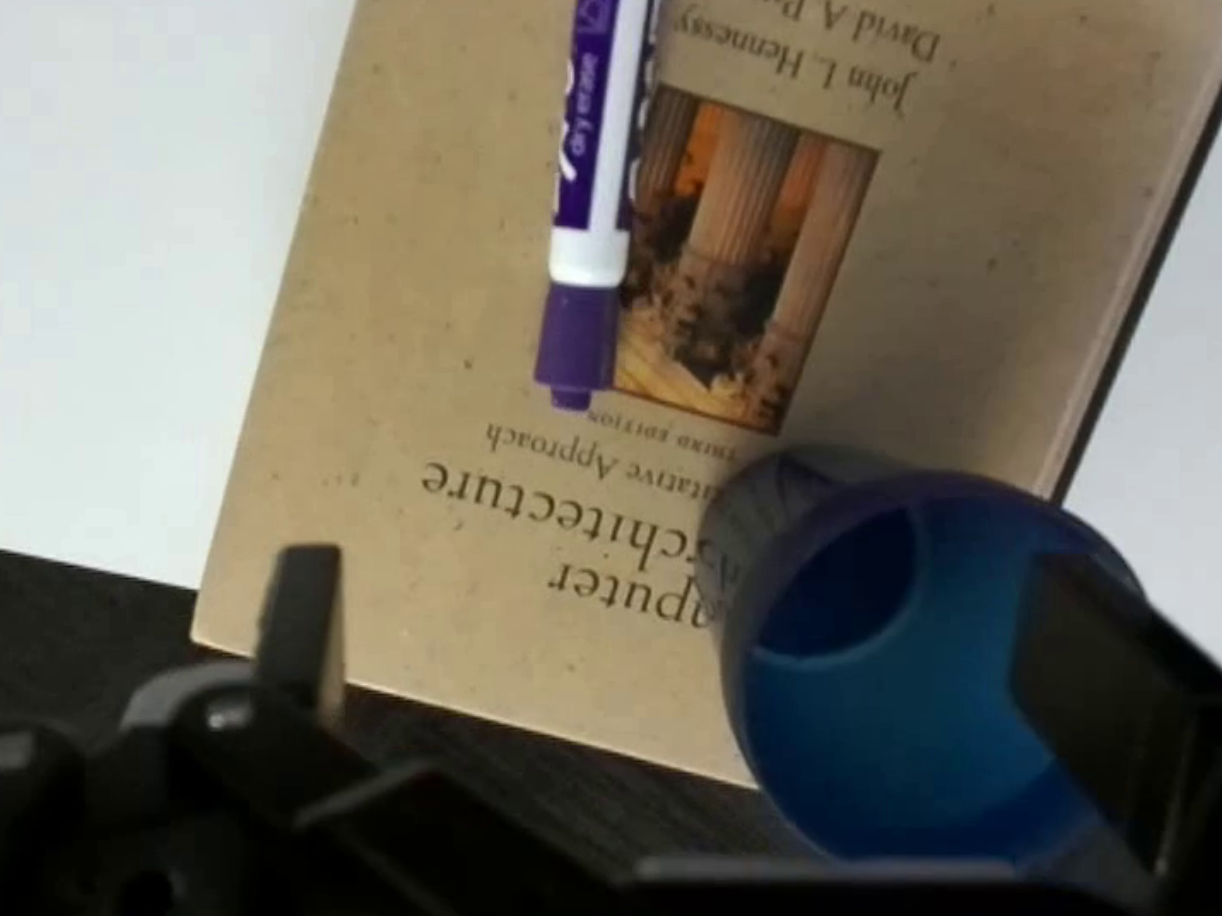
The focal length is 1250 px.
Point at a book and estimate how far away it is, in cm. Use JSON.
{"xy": [961, 16], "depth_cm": 27.3}
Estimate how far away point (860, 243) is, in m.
0.284
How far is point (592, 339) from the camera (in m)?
0.282
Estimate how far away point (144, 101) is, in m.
0.365
